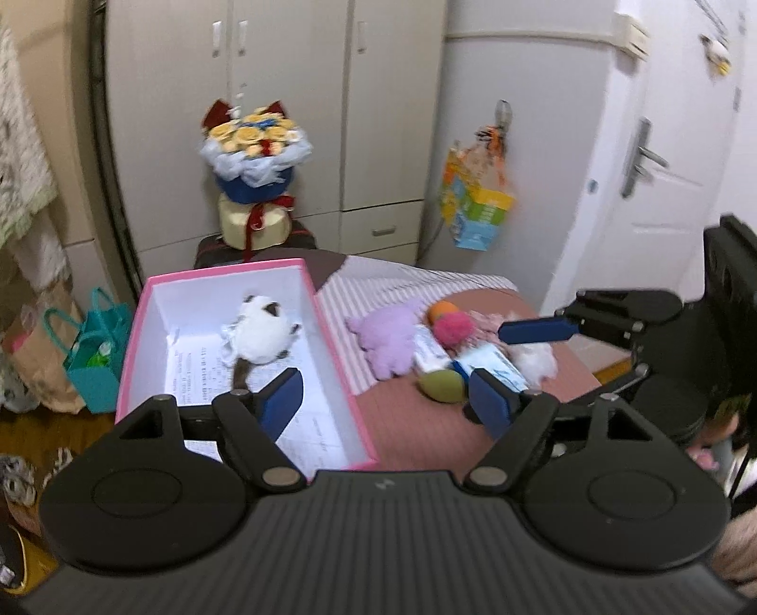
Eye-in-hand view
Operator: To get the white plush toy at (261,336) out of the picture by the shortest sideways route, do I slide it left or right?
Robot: Left.
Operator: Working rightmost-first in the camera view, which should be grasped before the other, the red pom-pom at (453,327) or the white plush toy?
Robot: The red pom-pom.
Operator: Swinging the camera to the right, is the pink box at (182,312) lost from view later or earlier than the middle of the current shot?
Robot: Earlier.
